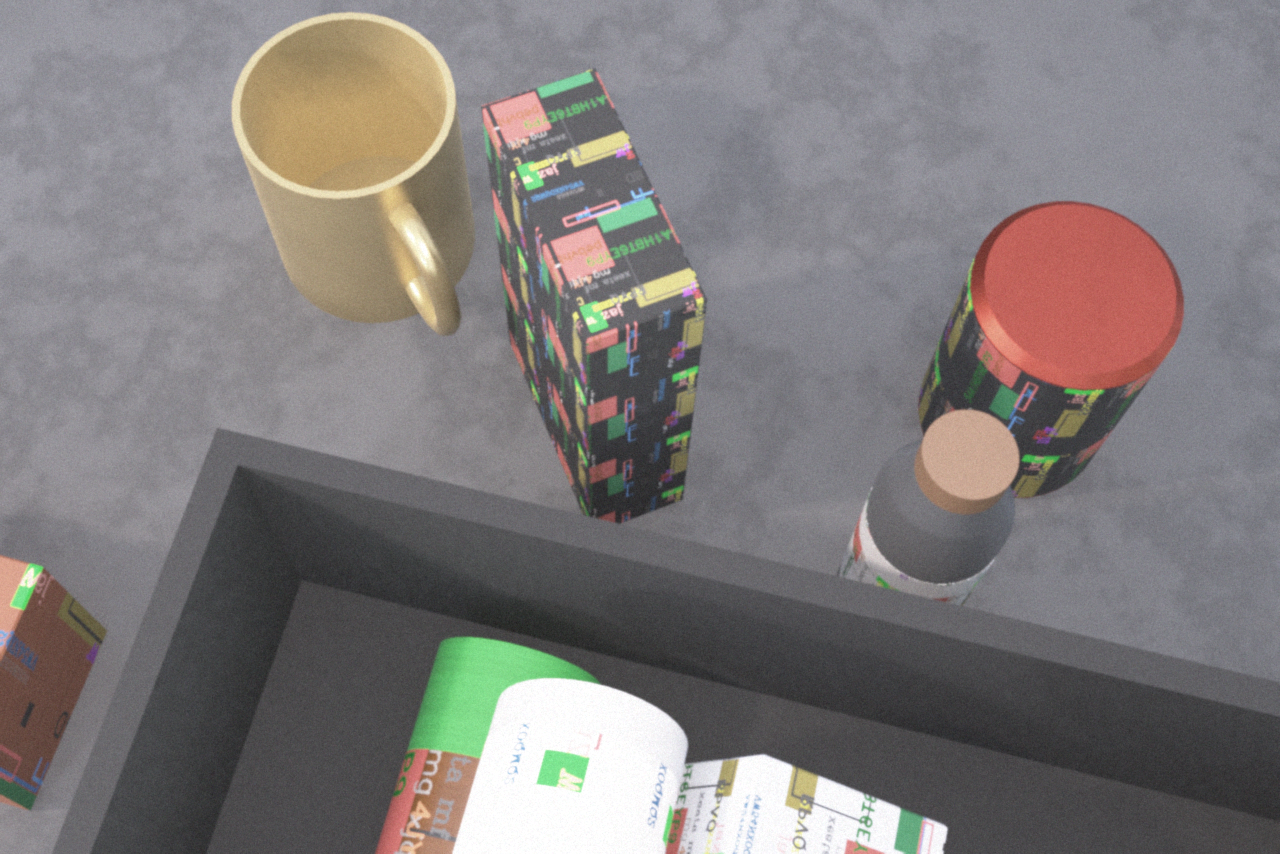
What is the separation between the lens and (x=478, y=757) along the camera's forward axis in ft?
1.733

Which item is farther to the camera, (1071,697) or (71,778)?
(71,778)

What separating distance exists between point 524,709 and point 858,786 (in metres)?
0.158

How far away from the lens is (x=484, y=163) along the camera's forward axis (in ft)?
2.278

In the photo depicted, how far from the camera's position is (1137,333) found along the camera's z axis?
1.782 ft

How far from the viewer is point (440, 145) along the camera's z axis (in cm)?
58.3

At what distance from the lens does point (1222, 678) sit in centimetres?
48.5

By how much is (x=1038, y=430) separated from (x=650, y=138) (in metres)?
0.228

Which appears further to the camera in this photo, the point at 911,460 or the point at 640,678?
the point at 640,678

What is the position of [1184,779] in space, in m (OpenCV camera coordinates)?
(0.193, 0.125, 0.565)

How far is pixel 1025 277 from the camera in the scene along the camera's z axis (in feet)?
1.807

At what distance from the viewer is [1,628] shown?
0.528 metres

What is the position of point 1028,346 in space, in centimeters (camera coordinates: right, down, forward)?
(13.1, -2.7, 54.0)

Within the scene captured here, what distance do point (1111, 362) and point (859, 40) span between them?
0.248 meters

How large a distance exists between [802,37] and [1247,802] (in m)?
0.375

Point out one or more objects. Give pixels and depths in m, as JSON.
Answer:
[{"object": "mug", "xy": [355, 136], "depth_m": 0.674}, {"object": "can", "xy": [1056, 335], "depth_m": 0.542}]

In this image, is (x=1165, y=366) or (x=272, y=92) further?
(x=1165, y=366)

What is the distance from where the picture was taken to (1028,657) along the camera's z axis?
0.488 m
